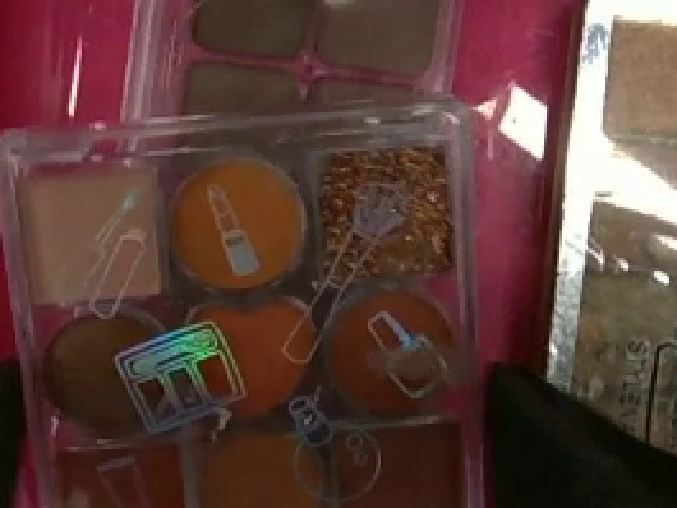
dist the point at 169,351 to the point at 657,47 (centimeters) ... 9
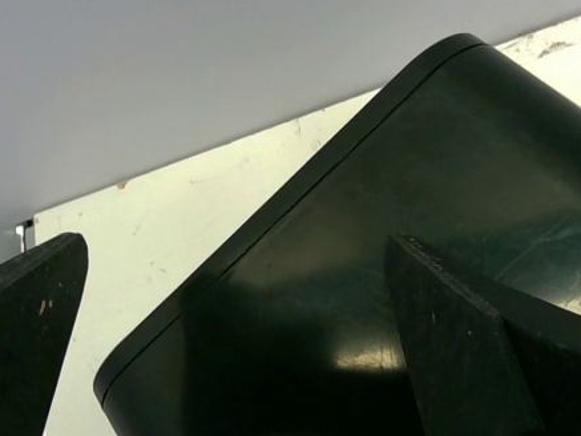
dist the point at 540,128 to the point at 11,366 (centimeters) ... 15
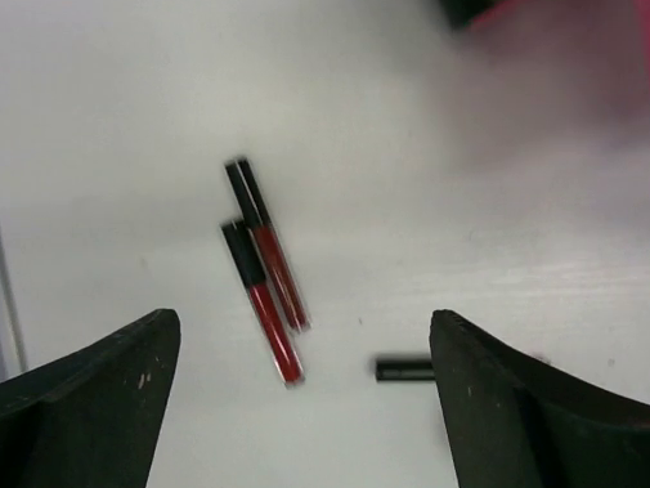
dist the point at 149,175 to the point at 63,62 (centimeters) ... 7
